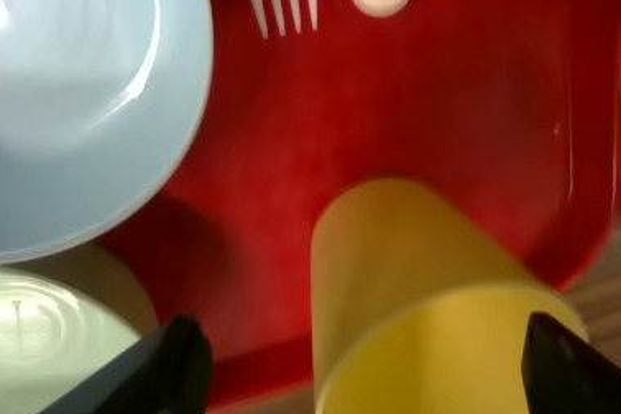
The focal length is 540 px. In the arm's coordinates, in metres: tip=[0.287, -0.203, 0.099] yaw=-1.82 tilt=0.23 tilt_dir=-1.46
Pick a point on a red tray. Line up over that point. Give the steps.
Red tray: pixel (459, 94)
Going straight down, the gripper lands at: (301, 141)
Gap right in the picture: about 0.059 m
Gap up in the picture: about 0.014 m
Picture right, in the arm's axes = (cos(yaw), sin(yaw)) = (cos(-1.82), sin(-1.82)) = (-0.247, -0.969)
Picture up, in the arm's axes = (-sin(yaw), cos(yaw)) = (0.969, -0.247)
Move = gap right * picture right + gap up * picture up = 0.059 * (-0.247, -0.969) + 0.014 * (0.969, -0.247) = (-0.001, -0.061) m
Goal = tip + move = (0.287, -0.203) + (-0.001, -0.061) = (0.286, -0.264) m
Length of the move = sqrt((-0.001)^2 + (-0.061)^2) = 0.061 m
Lined up to begin with (within 0.02 m)? 0.061 >= 0.02, so no
